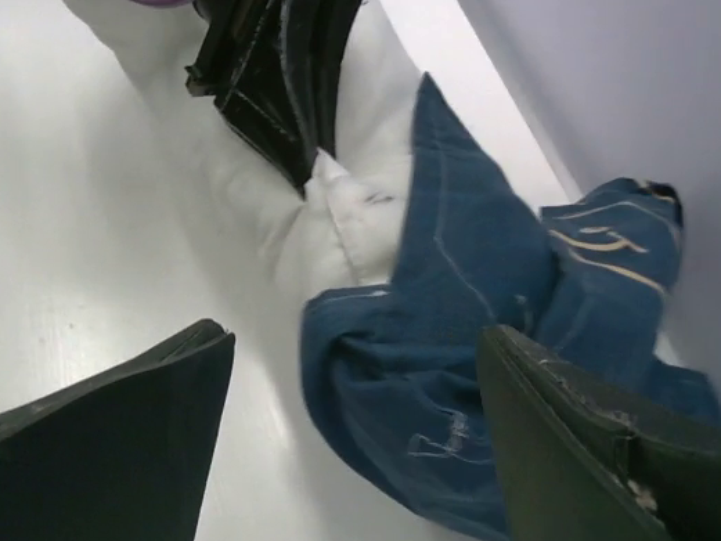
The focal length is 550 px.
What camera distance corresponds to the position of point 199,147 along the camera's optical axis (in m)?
0.376

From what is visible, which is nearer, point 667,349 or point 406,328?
point 406,328

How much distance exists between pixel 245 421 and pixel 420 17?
560 mm

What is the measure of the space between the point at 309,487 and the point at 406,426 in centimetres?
26.4

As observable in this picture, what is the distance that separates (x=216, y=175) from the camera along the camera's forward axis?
36.2 cm

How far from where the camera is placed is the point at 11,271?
528 millimetres

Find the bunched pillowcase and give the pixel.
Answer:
(476, 354)

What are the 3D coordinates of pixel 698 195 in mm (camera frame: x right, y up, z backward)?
(325, 72, -518)

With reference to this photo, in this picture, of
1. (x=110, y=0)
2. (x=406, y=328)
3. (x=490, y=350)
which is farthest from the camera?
(x=110, y=0)

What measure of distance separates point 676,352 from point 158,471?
1.979 ft

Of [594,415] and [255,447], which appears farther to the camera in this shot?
[255,447]

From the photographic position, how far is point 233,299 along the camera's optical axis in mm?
538

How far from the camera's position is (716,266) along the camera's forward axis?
52.0 centimetres

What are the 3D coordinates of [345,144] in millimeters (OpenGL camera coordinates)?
(-9, 74, -320)

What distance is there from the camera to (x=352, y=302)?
0.255 m

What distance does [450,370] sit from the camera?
0.252 meters

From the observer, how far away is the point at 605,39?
0.574 meters

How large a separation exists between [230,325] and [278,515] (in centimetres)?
17.7
